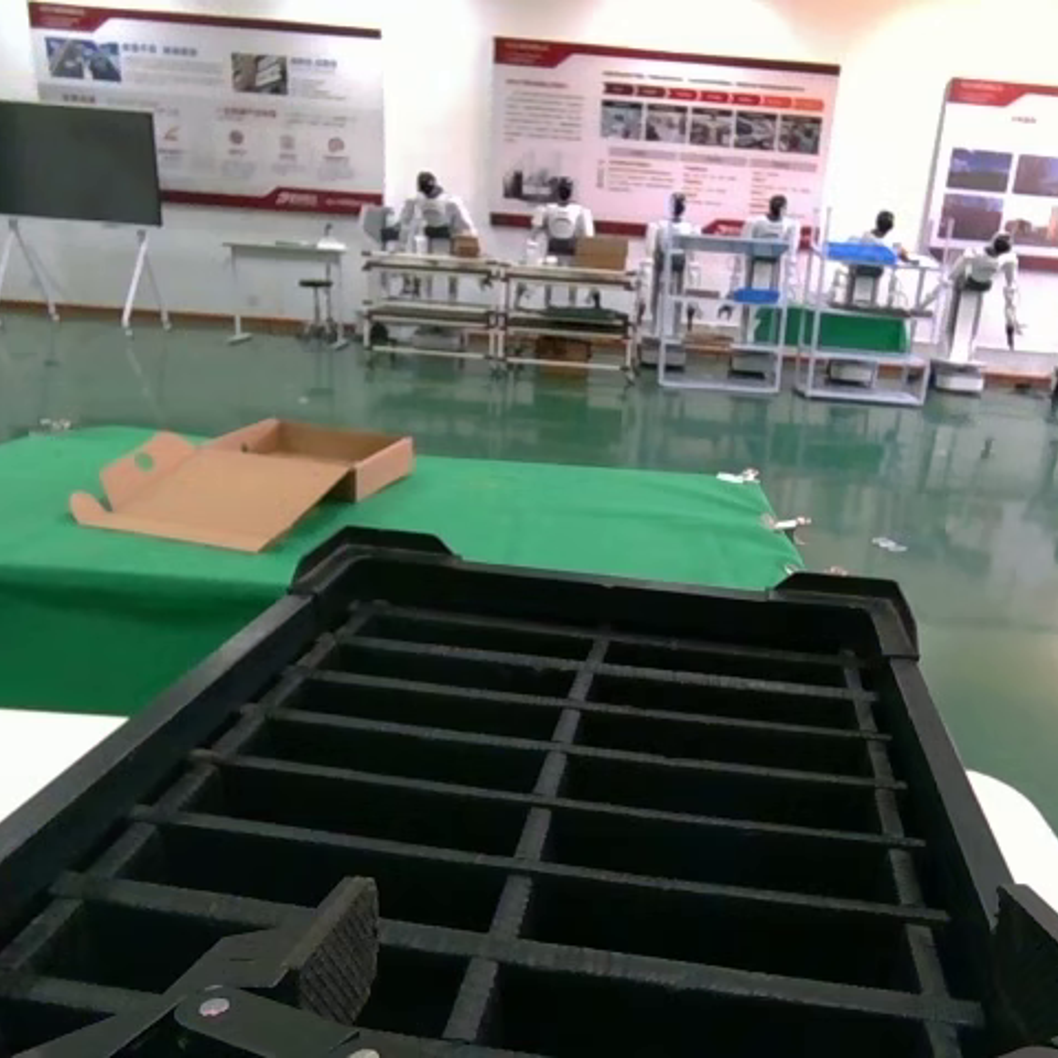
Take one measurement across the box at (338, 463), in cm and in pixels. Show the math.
Actual size ≈ 28.8 cm
Opposite edges: (206, 446), (411, 473)
Size in the image = √((411 − 206)² + (473 − 446)²) = 207 px
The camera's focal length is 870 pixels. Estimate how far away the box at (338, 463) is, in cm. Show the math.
Depth = focal length × actual size ÷ size in the image = 870 × 28.8 ÷ 207 = 121.0 cm
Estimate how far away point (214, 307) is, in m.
7.634
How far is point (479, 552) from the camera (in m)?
1.058
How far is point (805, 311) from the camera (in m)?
6.517
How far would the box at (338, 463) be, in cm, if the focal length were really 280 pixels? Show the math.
Depth = focal length × actual size ÷ size in the image = 280 × 28.8 ÷ 207 = 39.0 cm
